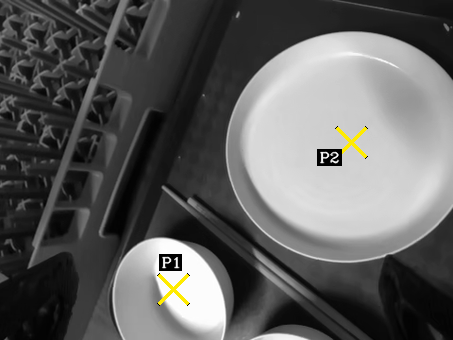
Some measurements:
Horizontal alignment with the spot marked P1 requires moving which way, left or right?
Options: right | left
left

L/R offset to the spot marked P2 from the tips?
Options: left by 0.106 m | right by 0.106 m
right by 0.106 m

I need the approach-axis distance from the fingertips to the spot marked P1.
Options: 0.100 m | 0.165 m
0.165 m

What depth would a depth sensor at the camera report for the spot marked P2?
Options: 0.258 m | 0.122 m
0.258 m

